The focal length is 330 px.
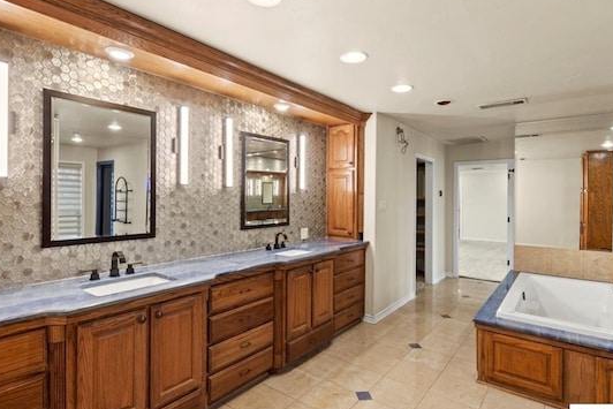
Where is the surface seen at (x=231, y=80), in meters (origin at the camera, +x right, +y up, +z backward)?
(-0.56, 0.92, -2.40)

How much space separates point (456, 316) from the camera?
4179 mm

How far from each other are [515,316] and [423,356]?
91 centimetres

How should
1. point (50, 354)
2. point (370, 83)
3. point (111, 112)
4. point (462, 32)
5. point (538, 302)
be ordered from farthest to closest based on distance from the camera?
point (538, 302) > point (370, 83) > point (111, 112) > point (462, 32) > point (50, 354)

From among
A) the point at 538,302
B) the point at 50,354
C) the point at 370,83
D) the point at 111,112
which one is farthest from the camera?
the point at 538,302

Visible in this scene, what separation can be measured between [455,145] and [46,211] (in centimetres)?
581

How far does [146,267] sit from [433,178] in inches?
180

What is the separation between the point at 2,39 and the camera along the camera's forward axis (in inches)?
68.1

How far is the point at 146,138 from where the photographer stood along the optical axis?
2.41 metres

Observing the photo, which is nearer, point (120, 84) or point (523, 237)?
point (120, 84)

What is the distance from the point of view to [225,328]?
91.6 inches

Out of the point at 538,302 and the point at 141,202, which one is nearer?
the point at 141,202

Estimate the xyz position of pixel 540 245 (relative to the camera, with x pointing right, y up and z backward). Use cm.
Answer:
(282, -49, -401)

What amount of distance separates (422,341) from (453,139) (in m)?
3.38

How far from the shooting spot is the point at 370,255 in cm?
390

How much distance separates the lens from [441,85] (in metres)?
2.82

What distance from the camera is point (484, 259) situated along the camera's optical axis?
7.84 meters

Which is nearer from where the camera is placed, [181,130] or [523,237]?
[181,130]

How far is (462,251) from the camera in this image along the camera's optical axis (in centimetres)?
888

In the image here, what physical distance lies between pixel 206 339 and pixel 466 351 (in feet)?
8.12

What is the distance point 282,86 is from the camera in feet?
9.02

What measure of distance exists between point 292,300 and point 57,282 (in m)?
1.66

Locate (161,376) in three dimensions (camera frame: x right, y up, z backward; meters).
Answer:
(-0.84, -1.00, -1.95)
